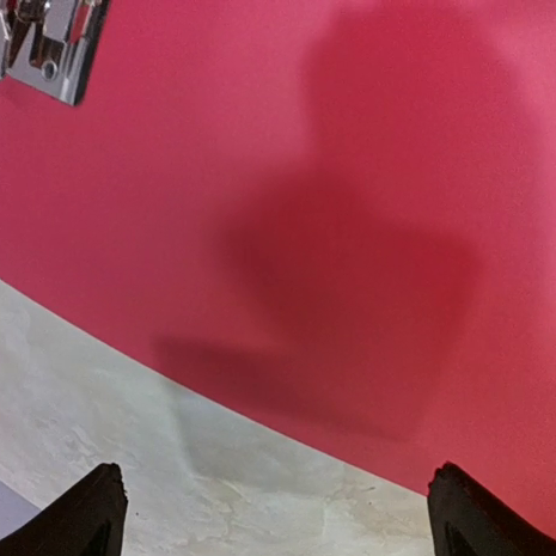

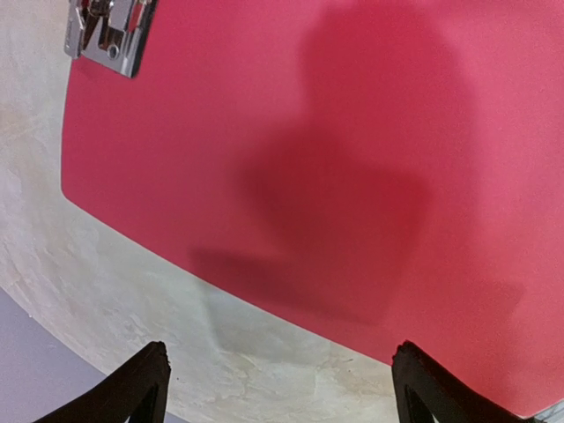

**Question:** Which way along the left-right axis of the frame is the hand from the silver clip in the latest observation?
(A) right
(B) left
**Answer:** A

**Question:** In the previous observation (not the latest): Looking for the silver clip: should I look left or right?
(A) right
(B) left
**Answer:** B

